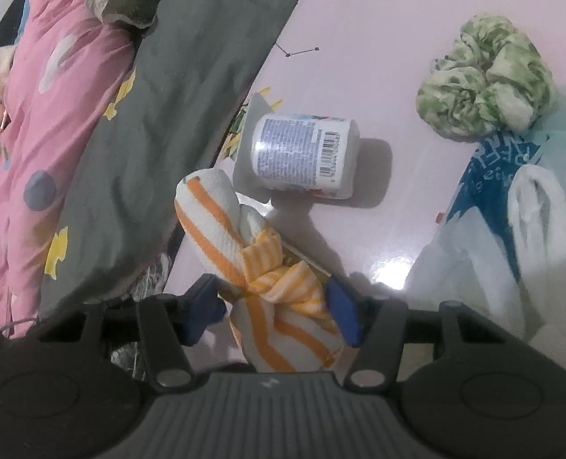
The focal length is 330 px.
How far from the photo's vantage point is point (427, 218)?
0.179m

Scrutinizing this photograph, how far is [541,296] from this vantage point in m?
0.084

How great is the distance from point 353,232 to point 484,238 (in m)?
0.096

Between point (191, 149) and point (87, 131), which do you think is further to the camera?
point (87, 131)

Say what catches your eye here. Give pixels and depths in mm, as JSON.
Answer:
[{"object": "green scrunchie", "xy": [486, 77], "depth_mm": 144}, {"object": "tipped plastic pot", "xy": [305, 156], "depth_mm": 175}, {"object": "white-and-blue plastic bag", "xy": [530, 222], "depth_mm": 99}]

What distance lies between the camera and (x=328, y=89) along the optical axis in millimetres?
226

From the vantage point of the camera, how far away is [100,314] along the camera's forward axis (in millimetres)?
77

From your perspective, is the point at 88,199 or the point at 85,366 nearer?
the point at 85,366

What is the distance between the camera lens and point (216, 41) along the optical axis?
25.3 centimetres

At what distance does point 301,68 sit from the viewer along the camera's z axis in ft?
0.785

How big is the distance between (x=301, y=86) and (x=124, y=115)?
0.169 meters

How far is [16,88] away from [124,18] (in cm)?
30.4

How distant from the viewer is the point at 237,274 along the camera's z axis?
13.3cm

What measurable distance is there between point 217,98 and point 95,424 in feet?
0.850

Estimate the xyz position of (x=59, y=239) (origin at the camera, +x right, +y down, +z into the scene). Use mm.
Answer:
(-255, 16, 316)

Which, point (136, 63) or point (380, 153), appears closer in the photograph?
point (380, 153)

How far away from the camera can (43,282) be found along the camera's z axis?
328 mm

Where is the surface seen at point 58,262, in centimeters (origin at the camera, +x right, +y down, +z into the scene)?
(-25.0, 4.2, 30.6)
